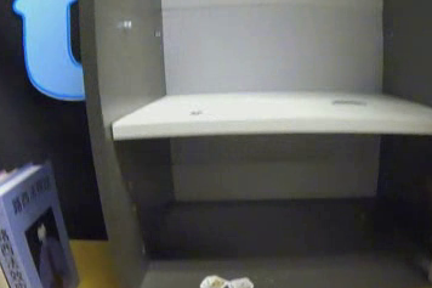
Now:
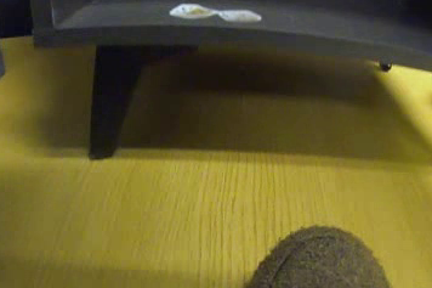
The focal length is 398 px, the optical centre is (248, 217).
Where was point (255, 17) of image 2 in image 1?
[251, 286]
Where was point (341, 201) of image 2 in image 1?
out of view
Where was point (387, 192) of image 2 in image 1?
out of view
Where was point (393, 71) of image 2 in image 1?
hidden
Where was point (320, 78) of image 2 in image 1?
hidden
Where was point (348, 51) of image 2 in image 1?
out of view
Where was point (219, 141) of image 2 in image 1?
out of view
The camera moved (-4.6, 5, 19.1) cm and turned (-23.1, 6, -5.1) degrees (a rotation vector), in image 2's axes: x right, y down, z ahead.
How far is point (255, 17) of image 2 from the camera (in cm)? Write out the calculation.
Match in image 1: (251, 286)
Lens distortion: too large to triangulate
Estimated depth: about 20.8 cm
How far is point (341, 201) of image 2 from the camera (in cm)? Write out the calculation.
Match in image 1: out of view, so can't triangulate
Estimated depth: about 27.9 cm
